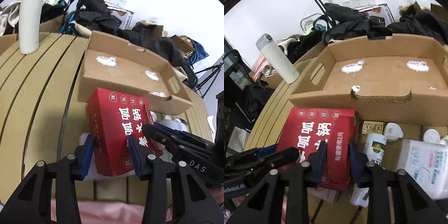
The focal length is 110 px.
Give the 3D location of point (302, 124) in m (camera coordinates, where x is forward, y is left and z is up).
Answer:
(0.141, 0.047, -0.017)

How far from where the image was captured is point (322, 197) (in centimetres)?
11.1

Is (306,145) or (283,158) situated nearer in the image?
(283,158)

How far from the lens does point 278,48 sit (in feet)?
0.90

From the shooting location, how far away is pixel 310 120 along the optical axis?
14.1 cm

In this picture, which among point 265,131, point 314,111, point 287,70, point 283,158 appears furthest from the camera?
point 287,70

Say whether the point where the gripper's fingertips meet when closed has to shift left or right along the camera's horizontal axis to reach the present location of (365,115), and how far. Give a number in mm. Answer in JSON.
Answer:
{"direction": "right", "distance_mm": 39}

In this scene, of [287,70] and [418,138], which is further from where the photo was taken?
[287,70]

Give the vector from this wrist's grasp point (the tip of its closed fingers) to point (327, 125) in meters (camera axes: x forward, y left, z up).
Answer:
(0.004, 0.014, 0.026)

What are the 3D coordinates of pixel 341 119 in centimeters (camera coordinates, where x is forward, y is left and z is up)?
(12.9, -0.7, -0.9)

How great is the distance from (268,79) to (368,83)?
0.78m

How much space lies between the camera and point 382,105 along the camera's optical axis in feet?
0.38

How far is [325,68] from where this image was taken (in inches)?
10.76

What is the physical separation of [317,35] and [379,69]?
54.7 centimetres

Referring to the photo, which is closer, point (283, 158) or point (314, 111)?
point (283, 158)

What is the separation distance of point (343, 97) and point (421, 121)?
0.381 feet

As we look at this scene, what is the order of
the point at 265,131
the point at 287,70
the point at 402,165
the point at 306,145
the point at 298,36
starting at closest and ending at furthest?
the point at 402,165 → the point at 306,145 → the point at 265,131 → the point at 287,70 → the point at 298,36

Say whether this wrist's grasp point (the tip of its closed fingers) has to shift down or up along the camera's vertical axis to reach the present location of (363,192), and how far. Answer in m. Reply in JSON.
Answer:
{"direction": "down", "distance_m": 0.048}

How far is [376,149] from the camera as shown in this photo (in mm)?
111

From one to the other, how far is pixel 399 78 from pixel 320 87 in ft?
0.60

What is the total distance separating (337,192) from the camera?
113 millimetres

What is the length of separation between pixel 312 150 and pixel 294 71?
33.6 centimetres

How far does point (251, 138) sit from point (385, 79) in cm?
47.9

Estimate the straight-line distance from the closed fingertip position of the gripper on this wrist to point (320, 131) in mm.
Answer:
30

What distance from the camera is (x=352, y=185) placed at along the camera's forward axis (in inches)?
4.68

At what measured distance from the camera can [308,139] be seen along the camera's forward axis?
0.13 metres

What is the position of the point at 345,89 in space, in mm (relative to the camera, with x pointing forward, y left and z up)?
(125, -11, 27)
